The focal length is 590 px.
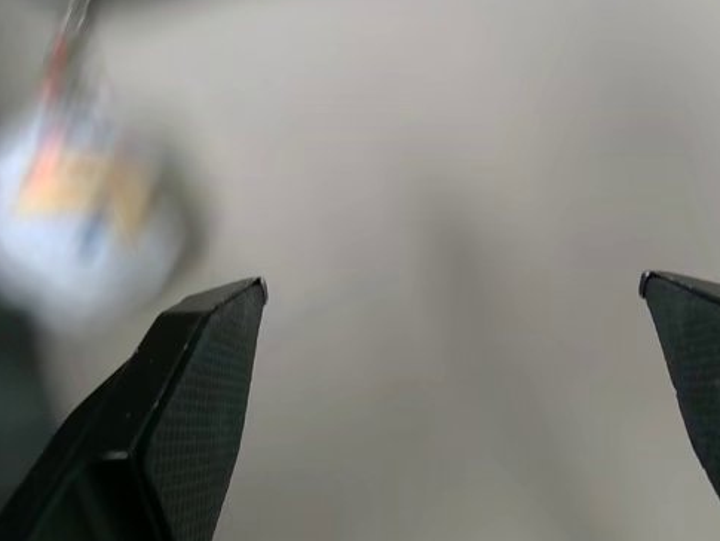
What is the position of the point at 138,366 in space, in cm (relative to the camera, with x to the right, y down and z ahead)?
(-2.6, 1.1, 7.1)

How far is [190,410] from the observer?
71 mm

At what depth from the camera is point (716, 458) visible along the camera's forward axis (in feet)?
0.263

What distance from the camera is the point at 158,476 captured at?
64mm

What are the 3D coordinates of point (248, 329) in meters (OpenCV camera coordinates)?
(-0.018, 0.010, 0.099)

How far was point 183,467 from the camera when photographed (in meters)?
0.069

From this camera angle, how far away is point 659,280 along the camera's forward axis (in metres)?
0.099

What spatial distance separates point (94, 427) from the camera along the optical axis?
63 millimetres

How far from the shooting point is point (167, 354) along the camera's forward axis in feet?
0.237

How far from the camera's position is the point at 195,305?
0.086 m

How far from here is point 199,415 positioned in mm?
74
